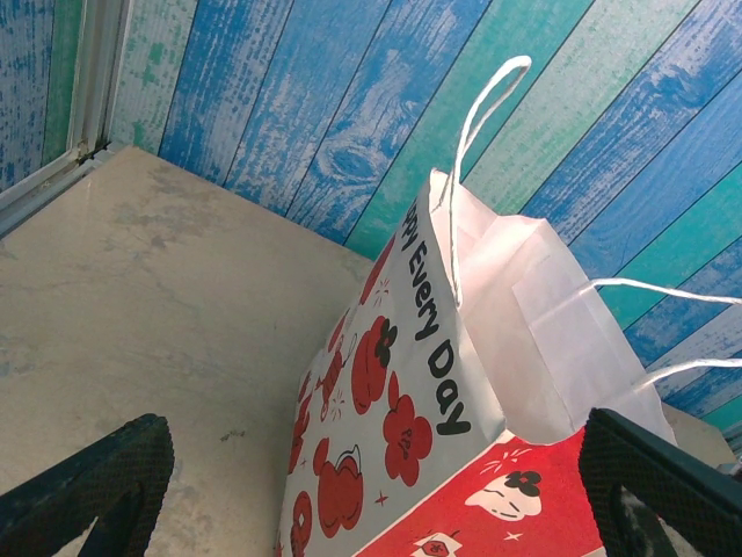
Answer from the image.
Euclidean distance, fingertips → the bag at [408, 409]? No need to be exact. Tell me briefly.
12 cm from the fingertips.
